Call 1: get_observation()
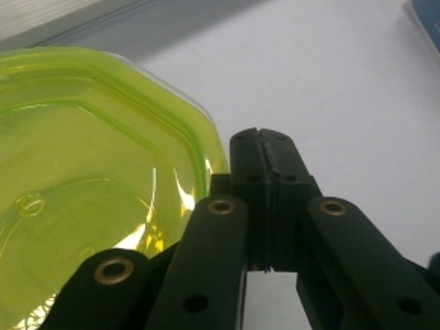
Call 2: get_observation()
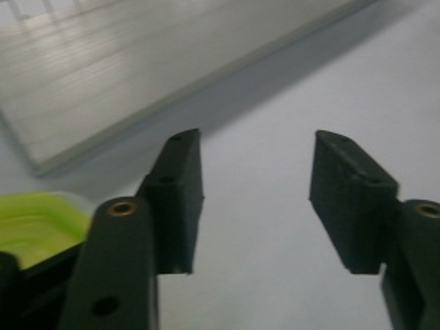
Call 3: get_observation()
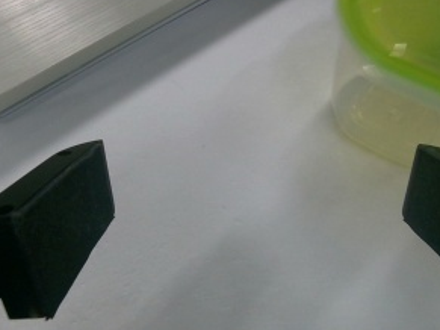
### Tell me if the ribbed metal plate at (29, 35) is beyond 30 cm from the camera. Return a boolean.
False

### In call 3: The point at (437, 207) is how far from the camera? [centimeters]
Around 8.5 cm.

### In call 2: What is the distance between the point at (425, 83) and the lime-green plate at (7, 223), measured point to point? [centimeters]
Around 32.5 cm.

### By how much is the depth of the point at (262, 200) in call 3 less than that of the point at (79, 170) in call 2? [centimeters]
5.5 cm.

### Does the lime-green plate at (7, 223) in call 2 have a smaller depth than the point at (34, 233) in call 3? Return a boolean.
False

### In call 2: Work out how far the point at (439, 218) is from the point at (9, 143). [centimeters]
Around 24.8 cm.

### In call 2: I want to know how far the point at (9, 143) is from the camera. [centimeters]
Around 22.7 cm.

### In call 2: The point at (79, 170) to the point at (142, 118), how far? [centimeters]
Around 5.4 cm.

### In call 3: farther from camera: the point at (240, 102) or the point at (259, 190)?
The point at (240, 102).

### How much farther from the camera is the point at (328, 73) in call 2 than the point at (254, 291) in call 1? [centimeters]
13.8 cm.

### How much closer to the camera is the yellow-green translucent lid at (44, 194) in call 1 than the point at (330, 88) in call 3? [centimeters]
5.4 cm.

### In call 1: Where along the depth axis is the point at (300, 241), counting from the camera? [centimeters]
Around 8.2 cm.

